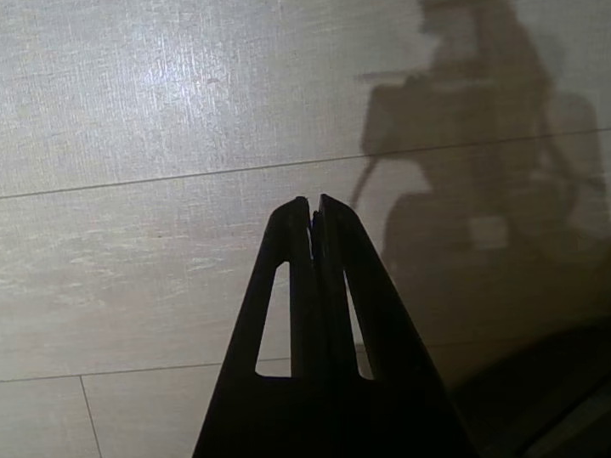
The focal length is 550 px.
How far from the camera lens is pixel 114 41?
0.479 metres

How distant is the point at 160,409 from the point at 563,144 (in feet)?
1.587

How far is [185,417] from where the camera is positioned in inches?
23.46

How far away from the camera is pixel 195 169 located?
1.689 ft

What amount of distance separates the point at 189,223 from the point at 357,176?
0.166m

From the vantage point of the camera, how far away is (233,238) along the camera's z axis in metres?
0.536

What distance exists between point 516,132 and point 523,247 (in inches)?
4.35

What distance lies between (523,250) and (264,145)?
26.6 cm

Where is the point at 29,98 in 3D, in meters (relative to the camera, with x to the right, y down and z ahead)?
(-0.254, -0.121, 0.491)

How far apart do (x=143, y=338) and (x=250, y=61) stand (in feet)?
0.984

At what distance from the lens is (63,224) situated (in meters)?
0.528

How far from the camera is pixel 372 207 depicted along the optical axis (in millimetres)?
529

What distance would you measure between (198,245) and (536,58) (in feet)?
1.140

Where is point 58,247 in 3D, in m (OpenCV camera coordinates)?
(-0.248, 0.019, 0.535)

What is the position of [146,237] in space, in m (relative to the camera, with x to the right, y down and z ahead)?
(-0.157, 0.008, 0.533)

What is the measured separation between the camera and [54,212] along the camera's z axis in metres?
0.524

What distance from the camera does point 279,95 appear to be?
497mm

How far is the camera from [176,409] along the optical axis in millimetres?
593
